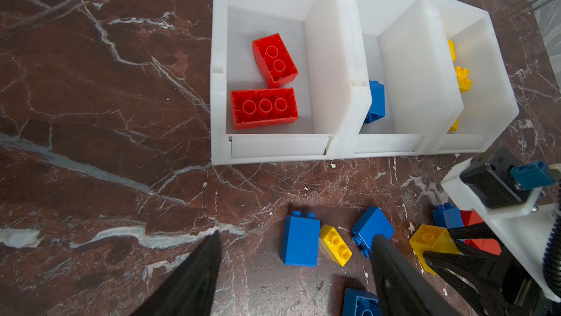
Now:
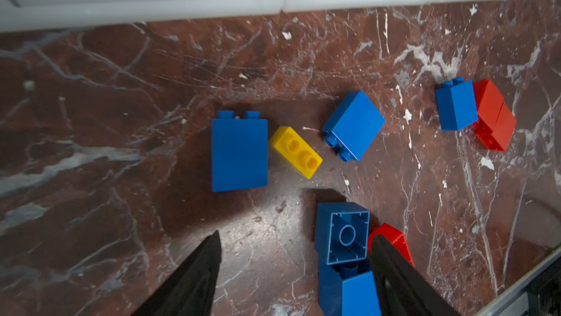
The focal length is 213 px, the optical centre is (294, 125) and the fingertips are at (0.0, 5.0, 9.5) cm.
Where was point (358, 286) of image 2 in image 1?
out of view
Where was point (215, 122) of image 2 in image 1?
[291, 217]
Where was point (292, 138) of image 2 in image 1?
[335, 235]
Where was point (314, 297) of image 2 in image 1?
out of view
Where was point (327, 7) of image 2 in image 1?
[360, 157]
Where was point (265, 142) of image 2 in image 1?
[318, 235]
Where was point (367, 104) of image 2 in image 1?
[382, 217]
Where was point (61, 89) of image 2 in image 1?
[217, 188]
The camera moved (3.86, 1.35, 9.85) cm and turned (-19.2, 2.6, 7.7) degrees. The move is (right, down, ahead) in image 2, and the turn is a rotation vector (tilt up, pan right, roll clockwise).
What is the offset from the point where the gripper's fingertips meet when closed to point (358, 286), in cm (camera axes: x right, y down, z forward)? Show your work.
Match in image 1: out of view, so can't triangulate
Depth by eye ≈ 13.6 cm
Right of the camera ≈ 4.1 cm
Down from the camera ≈ 9.6 cm
Offset = (right, down, depth) - fingertips = (4.1, 9.6, 13.6) - (0.0, 5.0, 9.5) = (4.1, 4.6, 4.1) cm
Is that point where the fingertips would close? no
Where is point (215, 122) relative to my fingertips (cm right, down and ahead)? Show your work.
Match in image 1: (291, 217)
Lens distortion: small
With the camera's turn undone = (291, 217) rotated by (19.2, -2.6, -7.7) degrees = (289, 141)
Disparity in x = 289 - 215 = 74 px
Pixels from centre = 289 - 294 = -5 px
Depth = (focal length × move right - pixels from centre × move ahead) / disparity = (213 × 3.86 - (-5) × 9.85) / 74 = (822.18 - (-49.25)) / 74 = 871.43 / 74 = 11.8 cm
Right of the camera = (x - centre x) × depth / focal length = (215 - 294) × 11.8 / 213 = -4.4 cm
Down from the camera = (y - centre y) × depth / focal length = (122 - 125) × 11.8 / 213 = -0.2 cm
Offset = (right, down, depth) - fingertips = (-4.4, -0.2, 11.8) - (0.0, 5.0, 9.5) = (-4.4, -5.2, 2.3) cm
Is that point where the fingertips would close? no
